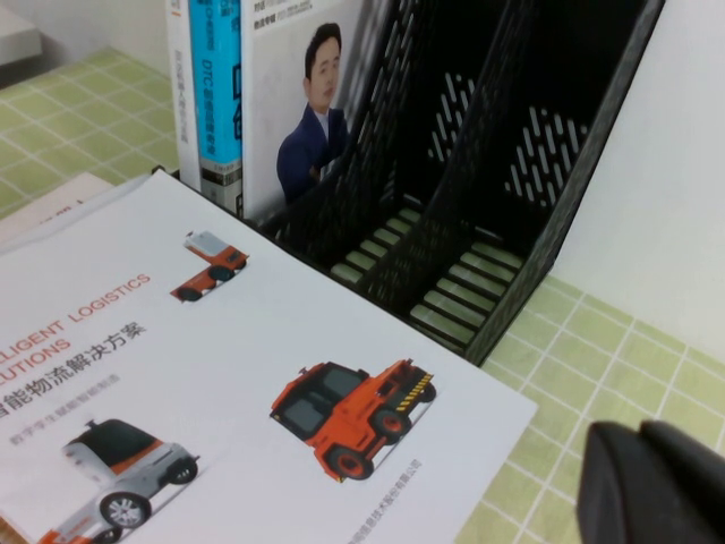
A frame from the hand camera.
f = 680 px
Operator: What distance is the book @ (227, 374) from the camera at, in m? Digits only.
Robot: 0.359
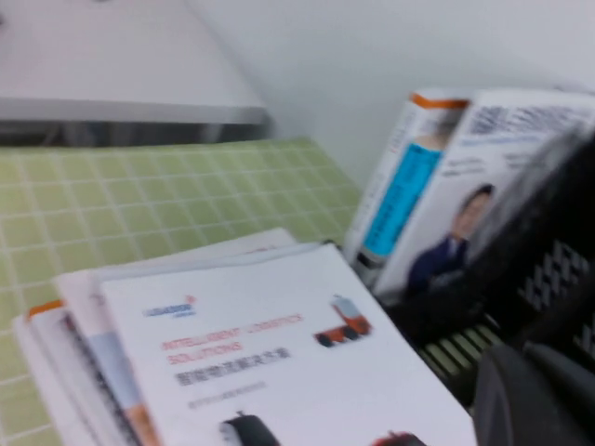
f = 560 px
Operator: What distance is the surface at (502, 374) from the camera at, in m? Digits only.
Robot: 0.098
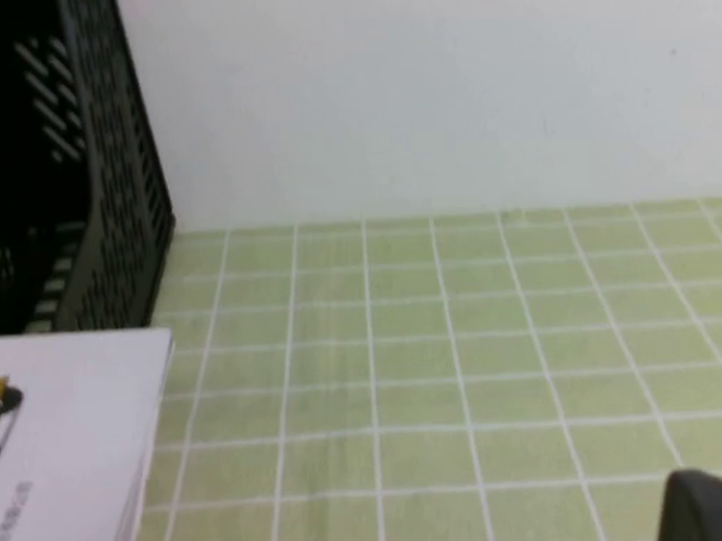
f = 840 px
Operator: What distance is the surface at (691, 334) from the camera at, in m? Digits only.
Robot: 0.479
